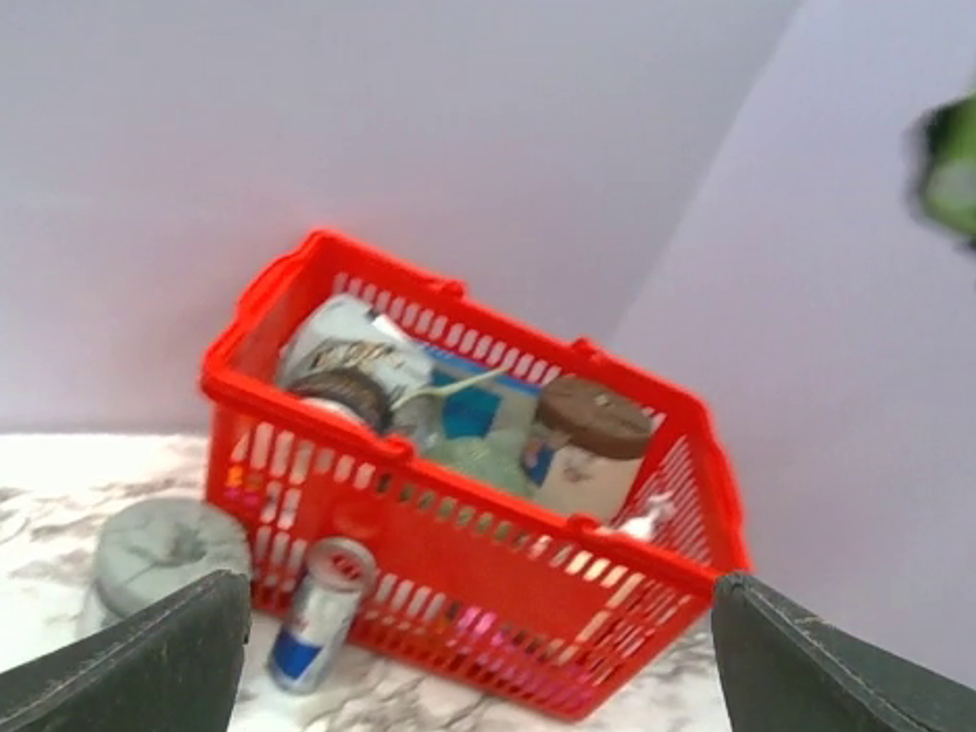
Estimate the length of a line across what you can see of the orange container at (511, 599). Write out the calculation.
Actual size ~ 35.7 cm
Opposite edges: (398, 658), (530, 329)
Size in the image = sqrt((530 - 398)**2 + (658 - 329)**2) = 354 px
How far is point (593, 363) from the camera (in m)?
0.859
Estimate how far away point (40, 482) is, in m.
0.728
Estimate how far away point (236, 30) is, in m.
0.640
